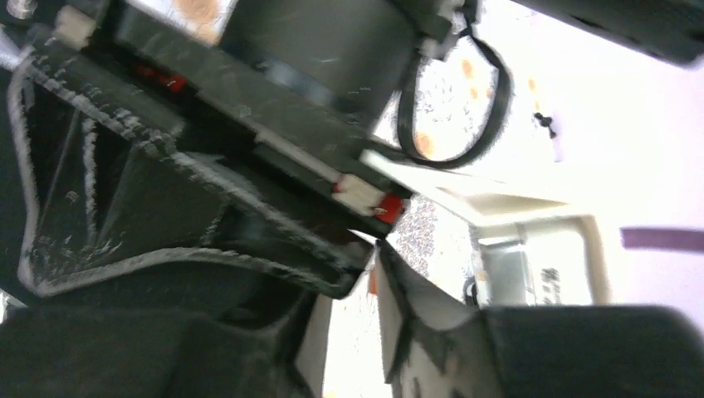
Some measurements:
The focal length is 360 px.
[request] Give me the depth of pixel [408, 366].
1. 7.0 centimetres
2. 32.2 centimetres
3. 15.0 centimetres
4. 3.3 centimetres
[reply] 1
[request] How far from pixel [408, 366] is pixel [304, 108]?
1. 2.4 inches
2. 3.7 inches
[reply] 1
